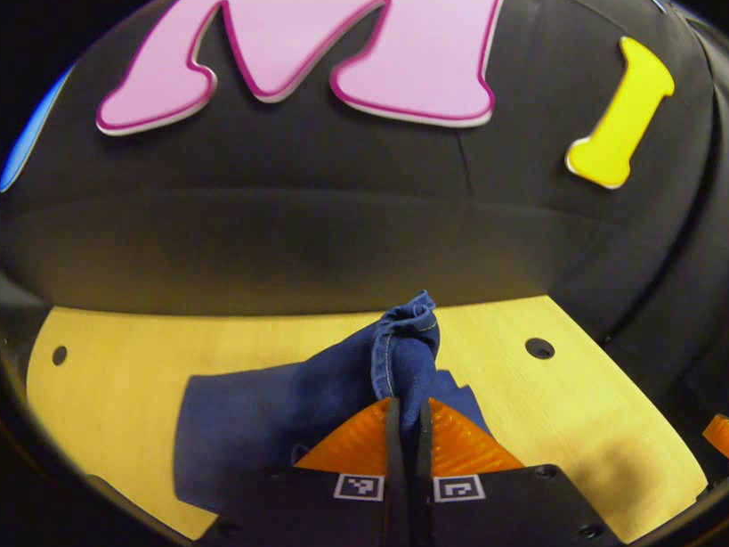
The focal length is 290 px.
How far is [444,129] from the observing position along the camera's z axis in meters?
0.199

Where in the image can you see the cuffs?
[407, 351]

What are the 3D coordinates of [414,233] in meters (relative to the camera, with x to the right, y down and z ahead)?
(0.054, -0.050, 0.308)

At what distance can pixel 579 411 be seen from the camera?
25.2 cm

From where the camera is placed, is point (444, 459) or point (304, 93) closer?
point (444, 459)

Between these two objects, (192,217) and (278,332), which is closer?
(192,217)

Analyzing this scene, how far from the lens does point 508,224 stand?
29.3 cm

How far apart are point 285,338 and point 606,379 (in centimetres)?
50.6

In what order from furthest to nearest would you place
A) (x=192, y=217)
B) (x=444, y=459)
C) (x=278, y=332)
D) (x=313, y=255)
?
(x=278, y=332) > (x=313, y=255) > (x=192, y=217) > (x=444, y=459)

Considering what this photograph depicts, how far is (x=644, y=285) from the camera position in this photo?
327mm

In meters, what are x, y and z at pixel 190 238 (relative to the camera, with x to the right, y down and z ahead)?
(-0.196, -0.043, 0.272)

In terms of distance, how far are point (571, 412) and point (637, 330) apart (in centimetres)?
34.4

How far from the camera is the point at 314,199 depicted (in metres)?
0.263

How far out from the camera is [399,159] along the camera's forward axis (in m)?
0.228

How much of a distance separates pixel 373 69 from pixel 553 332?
1.547ft

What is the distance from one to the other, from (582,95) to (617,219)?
9.37 inches

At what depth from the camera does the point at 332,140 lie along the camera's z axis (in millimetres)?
210

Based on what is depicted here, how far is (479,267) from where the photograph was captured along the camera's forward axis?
0.355 metres
